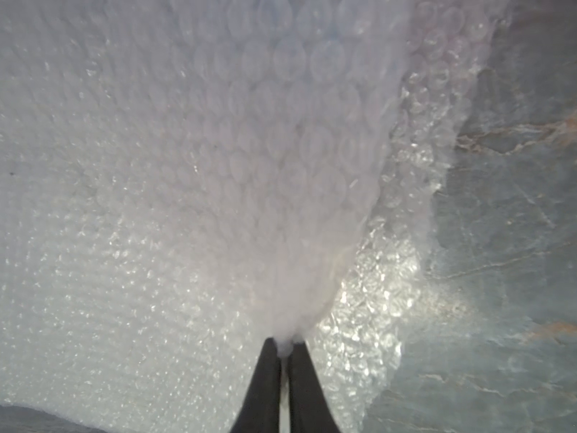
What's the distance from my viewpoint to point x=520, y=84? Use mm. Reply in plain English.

The depth of point x=520, y=84 is 105 mm.

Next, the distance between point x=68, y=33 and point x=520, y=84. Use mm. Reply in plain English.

The actual distance between point x=68, y=33 and point x=520, y=84 is close to 190 mm.

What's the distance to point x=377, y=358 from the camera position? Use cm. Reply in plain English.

The range from the camera to point x=377, y=358 is 14.6 cm.

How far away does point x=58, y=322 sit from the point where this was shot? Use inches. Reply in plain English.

From the viewpoint of this photo, point x=58, y=322 is 6.0 in away.

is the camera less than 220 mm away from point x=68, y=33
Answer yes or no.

Yes.

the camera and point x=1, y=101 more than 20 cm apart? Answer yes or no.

No.

